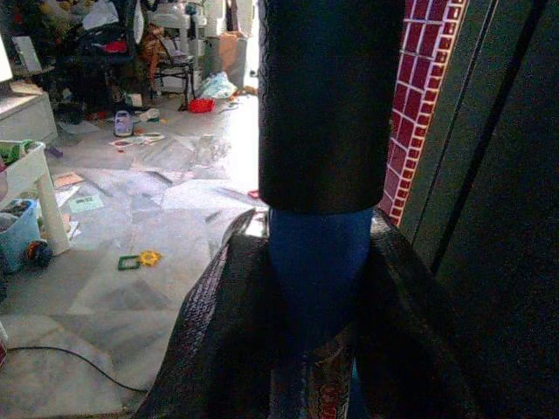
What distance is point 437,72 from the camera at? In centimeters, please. 56 cm.
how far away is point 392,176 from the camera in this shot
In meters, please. 0.69 m.
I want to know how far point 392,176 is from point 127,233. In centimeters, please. 115 cm.
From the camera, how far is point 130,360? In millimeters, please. 968 mm.
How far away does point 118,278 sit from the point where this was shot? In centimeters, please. 123 cm.
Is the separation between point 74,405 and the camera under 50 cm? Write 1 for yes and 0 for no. 0
